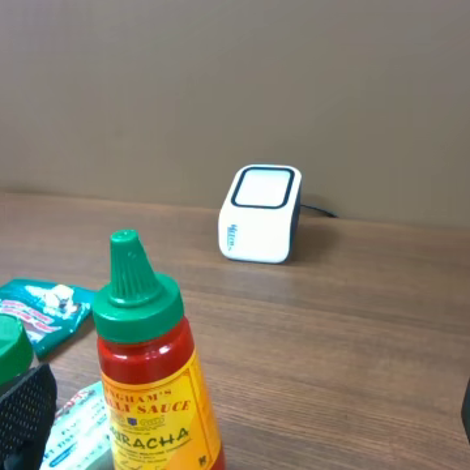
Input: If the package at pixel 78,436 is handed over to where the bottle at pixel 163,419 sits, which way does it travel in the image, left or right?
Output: right
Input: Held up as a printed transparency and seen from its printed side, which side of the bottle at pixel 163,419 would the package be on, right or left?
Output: left
